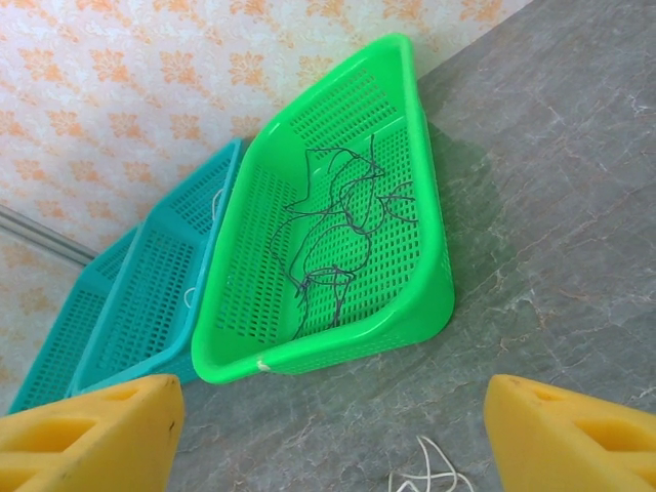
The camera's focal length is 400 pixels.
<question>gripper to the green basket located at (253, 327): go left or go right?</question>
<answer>left</answer>
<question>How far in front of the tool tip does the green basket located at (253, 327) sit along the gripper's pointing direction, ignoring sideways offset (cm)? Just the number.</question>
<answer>27.2</answer>
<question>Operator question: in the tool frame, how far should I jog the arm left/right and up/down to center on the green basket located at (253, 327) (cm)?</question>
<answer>8.3 left and 19.2 down</answer>
